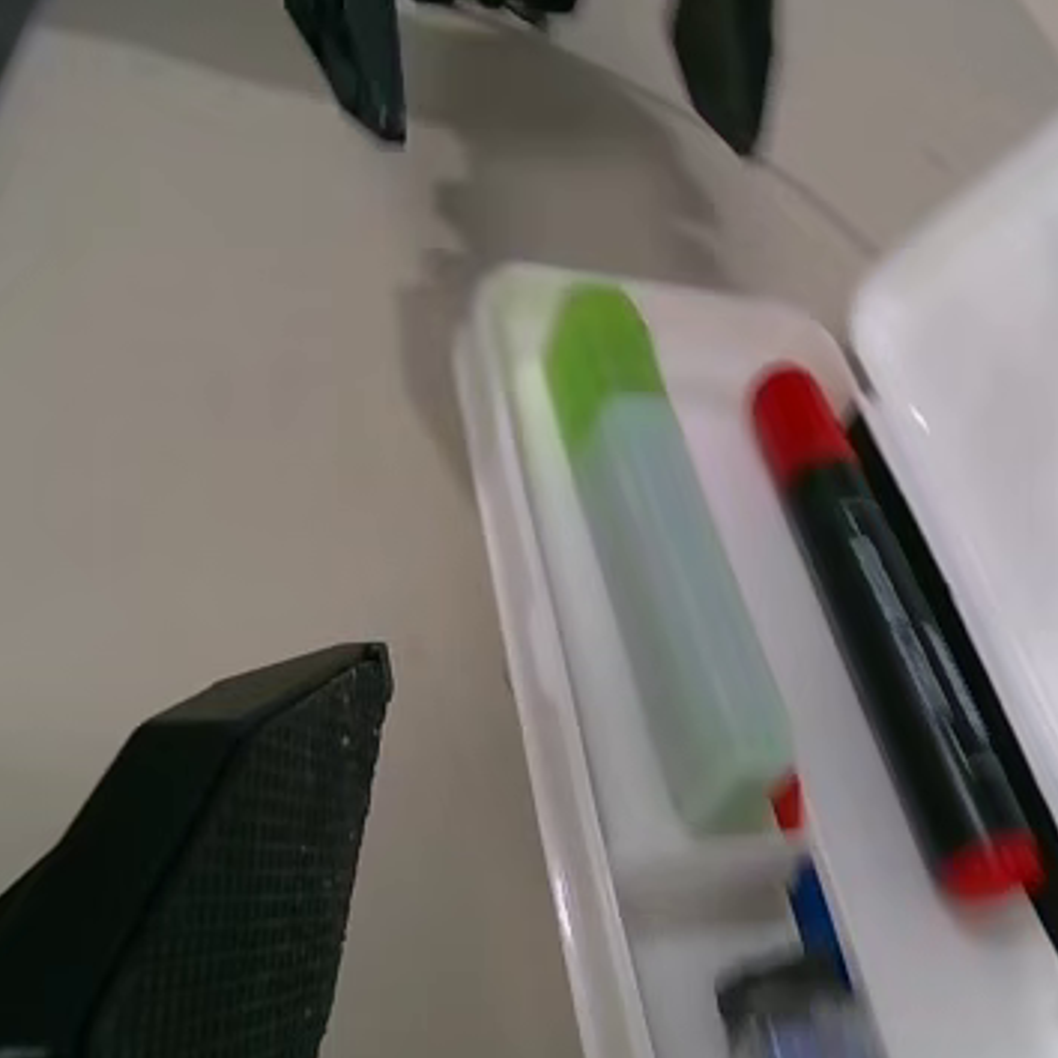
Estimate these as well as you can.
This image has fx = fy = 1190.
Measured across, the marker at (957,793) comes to 1.7 cm.
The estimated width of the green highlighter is 2.2 cm.
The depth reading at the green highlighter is 19.1 cm.
